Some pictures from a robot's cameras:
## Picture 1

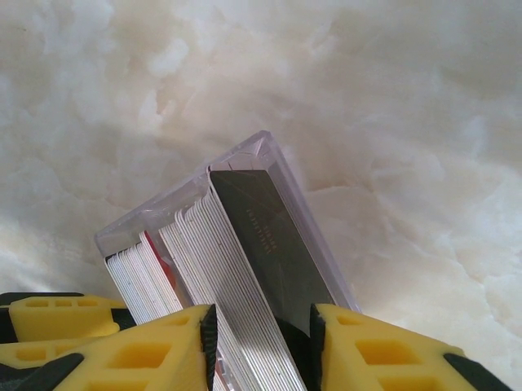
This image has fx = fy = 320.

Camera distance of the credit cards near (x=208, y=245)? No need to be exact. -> 11 cm
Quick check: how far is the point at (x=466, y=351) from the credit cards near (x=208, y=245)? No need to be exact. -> 15 cm
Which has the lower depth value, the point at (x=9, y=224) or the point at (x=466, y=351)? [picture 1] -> the point at (x=466, y=351)
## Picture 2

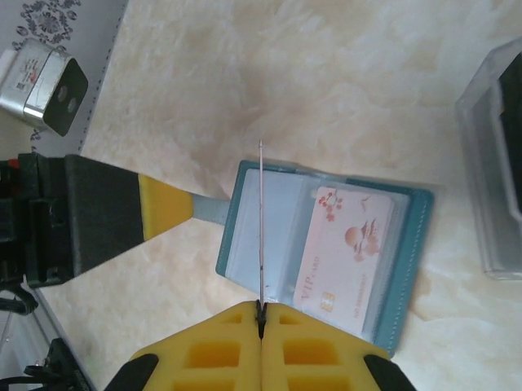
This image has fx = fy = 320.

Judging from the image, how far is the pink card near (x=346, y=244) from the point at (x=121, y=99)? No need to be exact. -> 40 cm
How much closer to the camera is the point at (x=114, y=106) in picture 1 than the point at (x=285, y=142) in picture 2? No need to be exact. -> 8 cm
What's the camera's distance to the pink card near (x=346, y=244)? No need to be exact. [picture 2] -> 21 cm
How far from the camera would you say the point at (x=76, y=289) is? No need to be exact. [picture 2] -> 46 cm
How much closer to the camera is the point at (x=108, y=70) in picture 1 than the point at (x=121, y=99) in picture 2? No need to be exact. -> 28 cm
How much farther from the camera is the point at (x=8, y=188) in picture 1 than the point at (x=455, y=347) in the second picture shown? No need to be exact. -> 4 cm
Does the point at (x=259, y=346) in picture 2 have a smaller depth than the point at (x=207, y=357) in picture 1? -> yes
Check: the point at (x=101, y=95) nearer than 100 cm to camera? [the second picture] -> yes
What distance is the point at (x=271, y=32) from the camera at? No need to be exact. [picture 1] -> 16 cm
